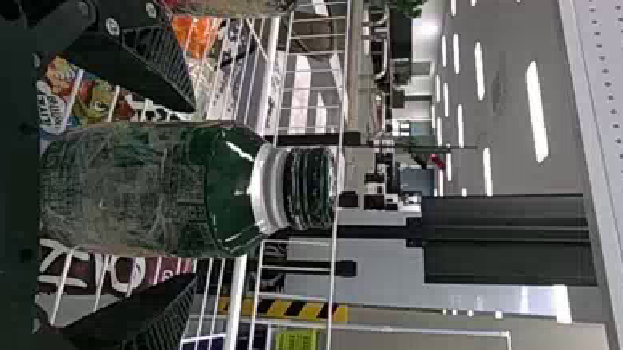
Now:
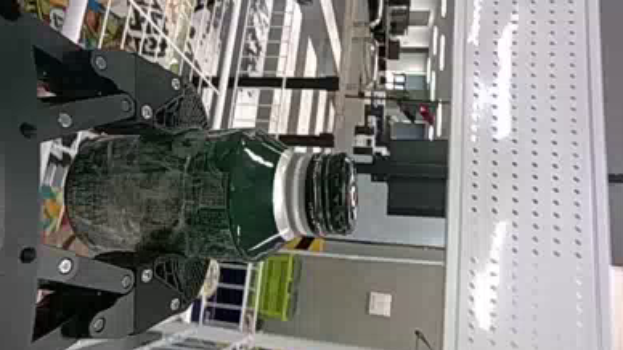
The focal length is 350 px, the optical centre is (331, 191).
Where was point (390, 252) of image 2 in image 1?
[425, 319]
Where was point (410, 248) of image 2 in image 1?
[446, 313]
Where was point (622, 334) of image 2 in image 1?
out of view
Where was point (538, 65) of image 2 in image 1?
out of view
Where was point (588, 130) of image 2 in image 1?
out of view
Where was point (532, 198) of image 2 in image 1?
out of view
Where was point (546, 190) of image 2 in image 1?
out of view
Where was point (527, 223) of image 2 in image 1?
out of view
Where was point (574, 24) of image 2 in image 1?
out of view
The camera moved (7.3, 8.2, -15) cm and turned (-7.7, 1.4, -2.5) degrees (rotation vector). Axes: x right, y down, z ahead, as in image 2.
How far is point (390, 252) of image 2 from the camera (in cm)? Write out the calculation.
Same point in image 1: (425, 319)
Lens distortion: small
With the camera's turn undone = (425, 319) rotated by (7.7, -1.4, 2.5) degrees = (408, 271)
Disparity in y = 271 − 252 = 19 px
Pixels from centre = 271 − 191 = 80 px
Depth = (focal length × move down − pixels from centre × move ahead) / disparity = (350 × 8.2 − 80 × (-15)) / 19 = (2870 − (-1200)) / 19 = 4070 / 19 = 214.2 cm
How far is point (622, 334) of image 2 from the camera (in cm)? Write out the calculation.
Same point in image 1: out of view, so can't triangulate
Estimated depth ≈ 182.6 cm
